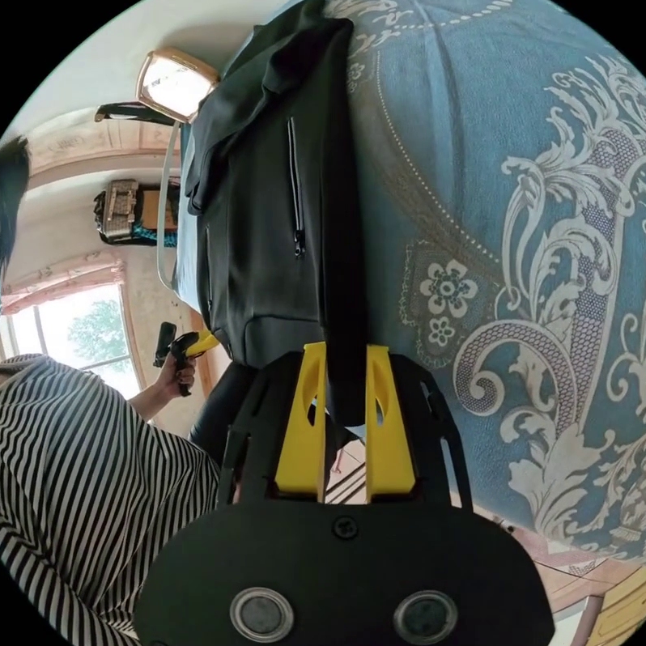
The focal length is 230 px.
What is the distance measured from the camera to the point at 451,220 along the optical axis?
17.4 cm

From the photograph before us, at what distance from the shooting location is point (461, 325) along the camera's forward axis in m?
0.177

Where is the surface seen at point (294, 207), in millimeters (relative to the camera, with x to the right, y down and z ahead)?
(-46, -178, 330)

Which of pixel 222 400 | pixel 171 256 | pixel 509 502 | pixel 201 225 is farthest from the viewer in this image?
pixel 171 256

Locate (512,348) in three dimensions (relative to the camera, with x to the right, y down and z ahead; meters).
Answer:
(0.153, 0.016, 0.143)

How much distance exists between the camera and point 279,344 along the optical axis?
38.0cm

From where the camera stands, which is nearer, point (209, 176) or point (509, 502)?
point (509, 502)

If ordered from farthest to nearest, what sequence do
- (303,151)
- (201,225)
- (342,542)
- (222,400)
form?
(201,225) > (222,400) > (303,151) > (342,542)

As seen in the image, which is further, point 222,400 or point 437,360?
point 222,400

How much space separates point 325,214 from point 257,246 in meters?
0.228

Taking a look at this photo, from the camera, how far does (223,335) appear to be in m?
0.569

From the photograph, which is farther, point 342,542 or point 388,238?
point 388,238

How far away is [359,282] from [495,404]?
6.91 inches

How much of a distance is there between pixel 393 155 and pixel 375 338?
206 millimetres

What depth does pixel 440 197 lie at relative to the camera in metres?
0.178

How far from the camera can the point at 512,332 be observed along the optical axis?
14.3 centimetres

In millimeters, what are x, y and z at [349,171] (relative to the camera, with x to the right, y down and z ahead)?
(26, -180, 237)

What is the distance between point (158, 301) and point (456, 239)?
4522mm

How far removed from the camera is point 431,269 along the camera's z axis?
194 mm

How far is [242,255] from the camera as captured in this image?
46.5 centimetres

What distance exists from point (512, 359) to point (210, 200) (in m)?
0.870

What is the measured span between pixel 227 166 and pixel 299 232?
442 millimetres

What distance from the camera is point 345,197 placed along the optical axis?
23.5cm
